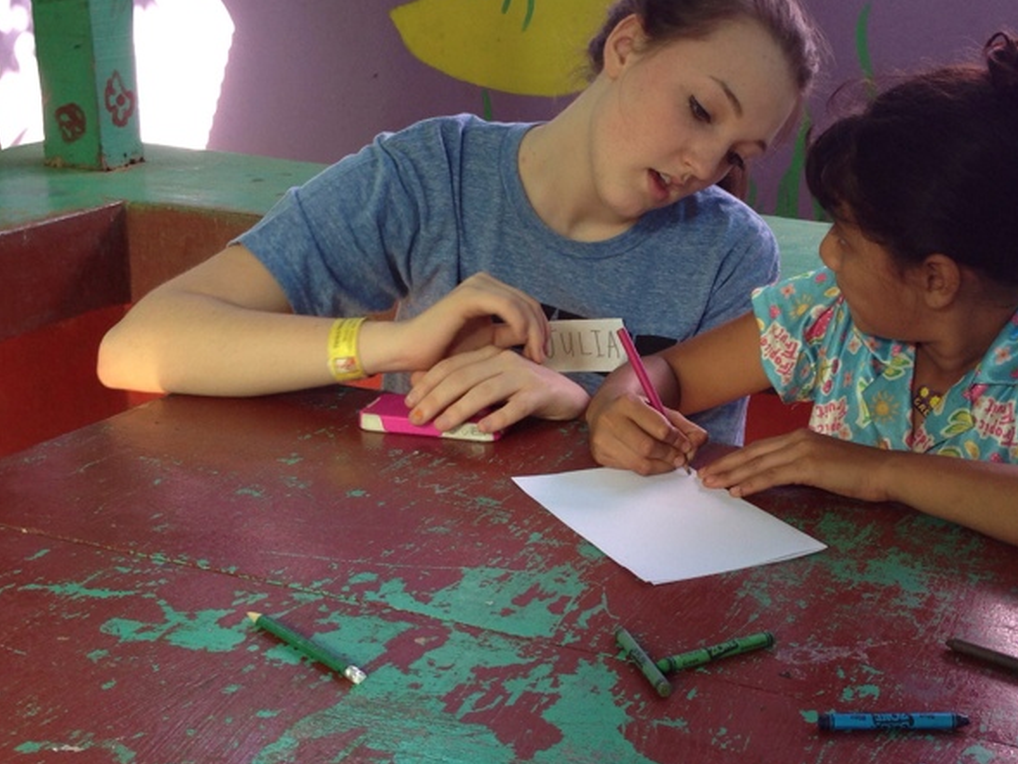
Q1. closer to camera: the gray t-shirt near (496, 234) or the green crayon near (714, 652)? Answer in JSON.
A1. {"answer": "green crayon"}

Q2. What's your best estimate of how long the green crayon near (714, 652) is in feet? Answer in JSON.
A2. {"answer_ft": 0.3}

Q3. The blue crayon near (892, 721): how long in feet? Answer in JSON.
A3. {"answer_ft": 0.3}

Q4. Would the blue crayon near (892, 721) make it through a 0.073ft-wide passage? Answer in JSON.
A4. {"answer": true}

